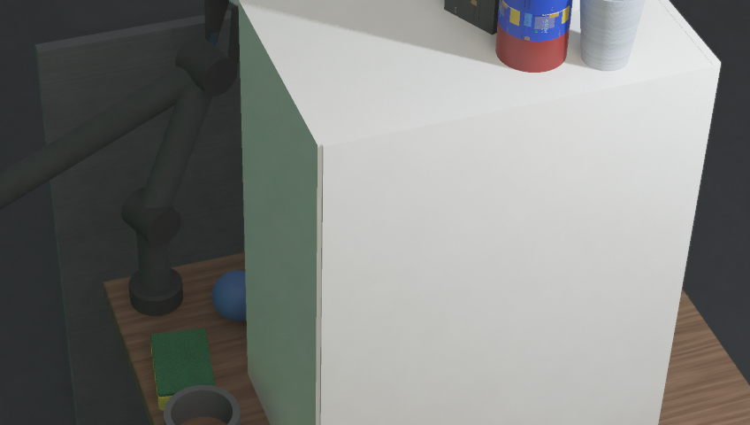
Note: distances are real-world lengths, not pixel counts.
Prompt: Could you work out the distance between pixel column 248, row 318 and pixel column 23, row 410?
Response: 1.00 metres

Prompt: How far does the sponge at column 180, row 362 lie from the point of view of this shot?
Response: 2.44 metres

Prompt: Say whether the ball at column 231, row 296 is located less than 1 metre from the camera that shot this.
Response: No

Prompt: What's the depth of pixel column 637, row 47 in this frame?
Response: 2.05 metres

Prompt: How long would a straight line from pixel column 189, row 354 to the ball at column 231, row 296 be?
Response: 0.10 metres

